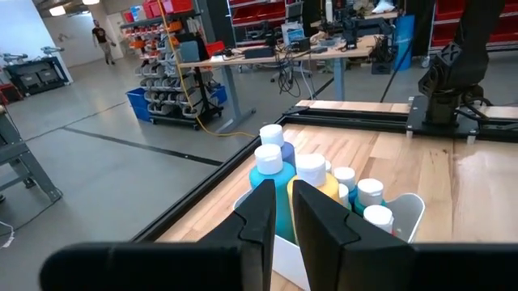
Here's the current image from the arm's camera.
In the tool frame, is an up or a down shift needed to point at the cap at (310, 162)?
down
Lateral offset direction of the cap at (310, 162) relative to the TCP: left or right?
right
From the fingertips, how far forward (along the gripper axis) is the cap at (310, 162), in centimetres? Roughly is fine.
12
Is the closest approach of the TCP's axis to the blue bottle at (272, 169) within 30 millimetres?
No
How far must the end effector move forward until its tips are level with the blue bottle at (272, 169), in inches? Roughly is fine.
6
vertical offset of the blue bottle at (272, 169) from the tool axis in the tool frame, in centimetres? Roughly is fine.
6 down
